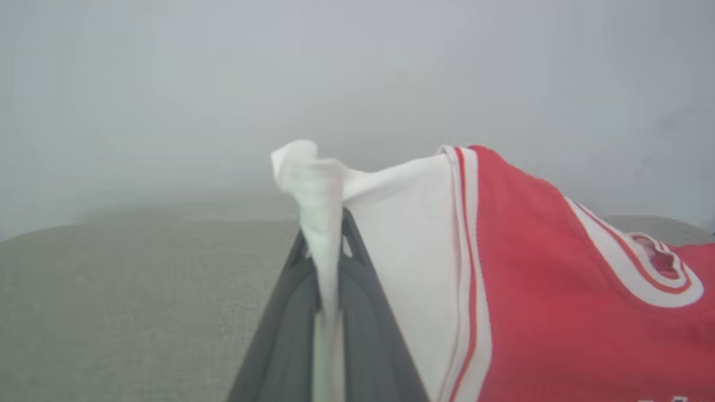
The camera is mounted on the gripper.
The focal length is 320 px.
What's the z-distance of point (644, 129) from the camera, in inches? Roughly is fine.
23 in

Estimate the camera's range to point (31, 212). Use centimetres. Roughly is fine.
57 cm

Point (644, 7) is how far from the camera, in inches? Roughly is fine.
18 in

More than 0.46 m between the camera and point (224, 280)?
no

